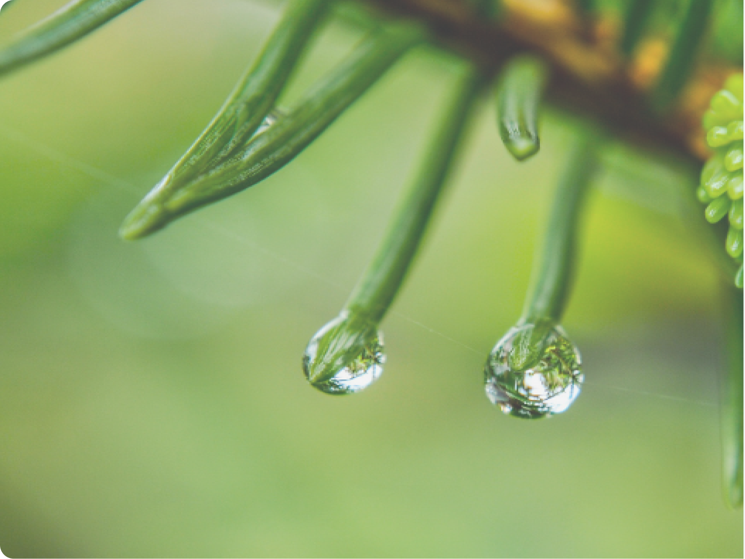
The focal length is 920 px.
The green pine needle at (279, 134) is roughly 0.001 m across.
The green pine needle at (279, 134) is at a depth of 0.028 m.
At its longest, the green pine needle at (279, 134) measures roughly 0.011 m.
